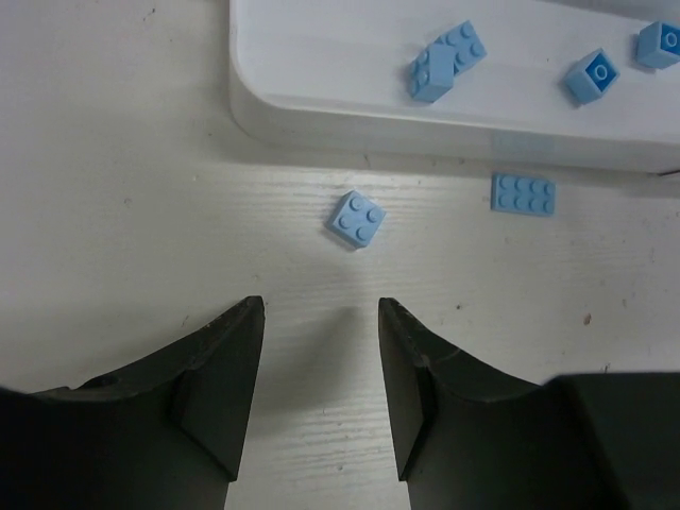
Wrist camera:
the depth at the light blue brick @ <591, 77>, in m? 0.181
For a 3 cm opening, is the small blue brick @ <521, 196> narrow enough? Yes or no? Yes
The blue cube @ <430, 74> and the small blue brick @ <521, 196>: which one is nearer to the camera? blue cube
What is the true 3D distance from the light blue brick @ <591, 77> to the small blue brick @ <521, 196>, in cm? 6.1
